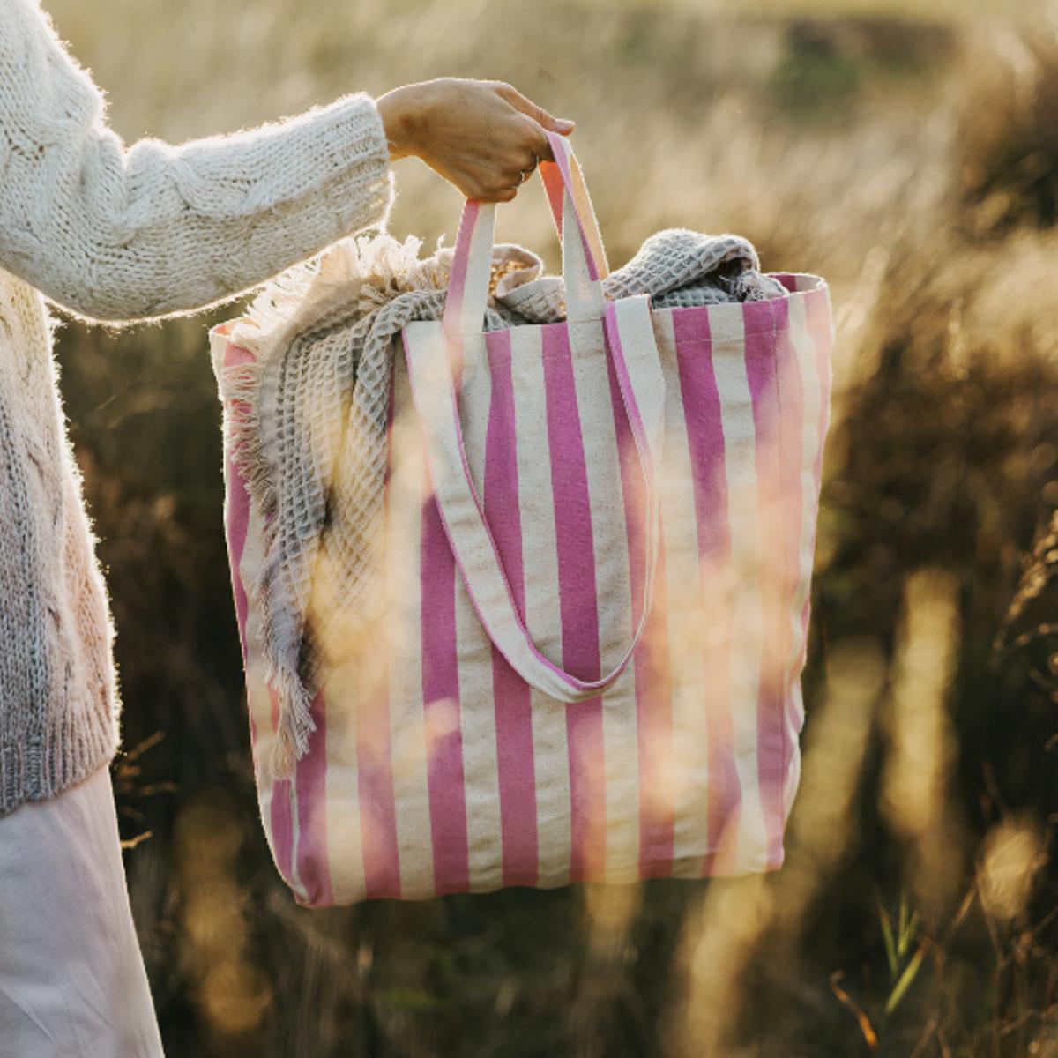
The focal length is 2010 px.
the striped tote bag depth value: 149 centimeters.
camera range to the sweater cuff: 137 centimeters.
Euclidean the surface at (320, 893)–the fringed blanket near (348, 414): 37 centimeters.
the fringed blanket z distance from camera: 148 centimeters.
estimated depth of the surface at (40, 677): 139 centimeters.
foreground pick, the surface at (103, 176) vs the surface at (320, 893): The surface at (103, 176).
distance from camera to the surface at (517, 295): 154 centimeters.
